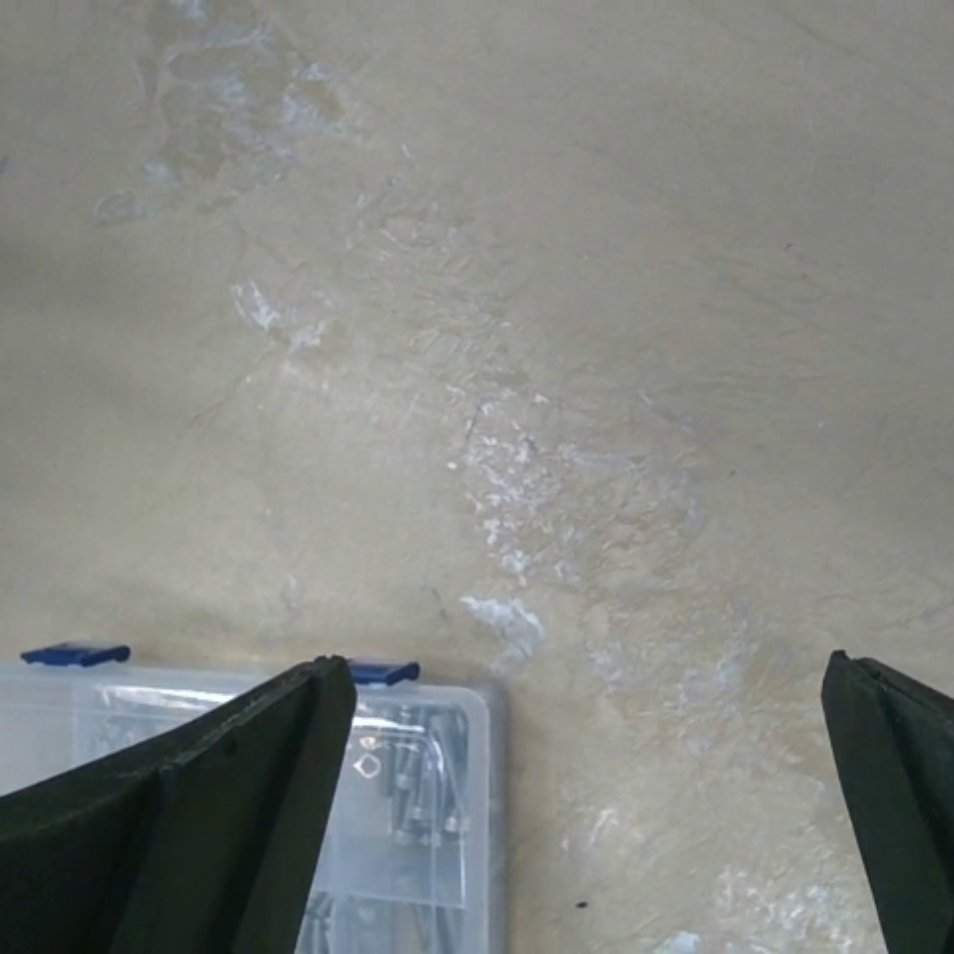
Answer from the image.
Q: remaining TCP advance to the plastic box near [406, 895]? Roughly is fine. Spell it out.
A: Thirty-three millimetres.
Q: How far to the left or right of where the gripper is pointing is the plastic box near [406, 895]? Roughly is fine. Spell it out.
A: Fifty-nine millimetres left.
